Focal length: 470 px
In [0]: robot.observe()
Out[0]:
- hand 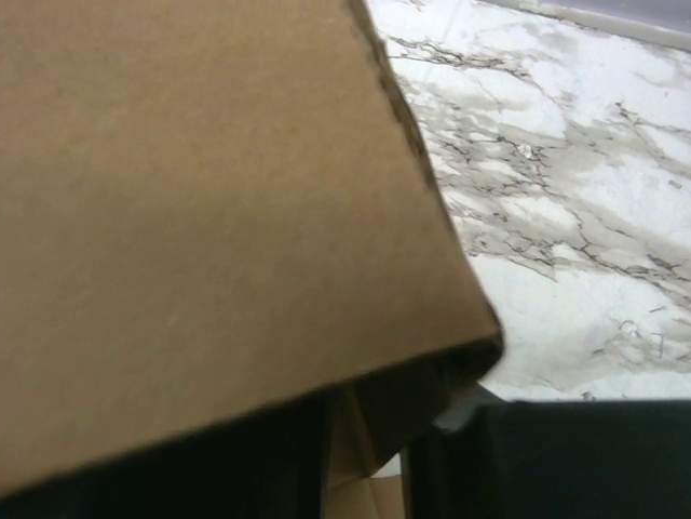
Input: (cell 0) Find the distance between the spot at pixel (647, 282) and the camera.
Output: 232 mm
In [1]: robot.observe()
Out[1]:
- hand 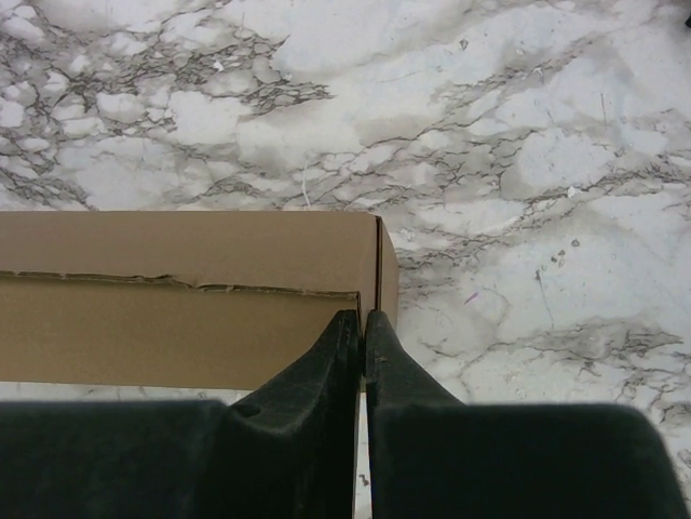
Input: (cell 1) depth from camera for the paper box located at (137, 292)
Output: 166 mm
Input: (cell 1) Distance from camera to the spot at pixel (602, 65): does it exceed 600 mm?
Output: No
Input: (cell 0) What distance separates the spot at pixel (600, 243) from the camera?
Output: 245 mm
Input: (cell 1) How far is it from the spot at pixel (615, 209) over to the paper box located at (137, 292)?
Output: 310 mm
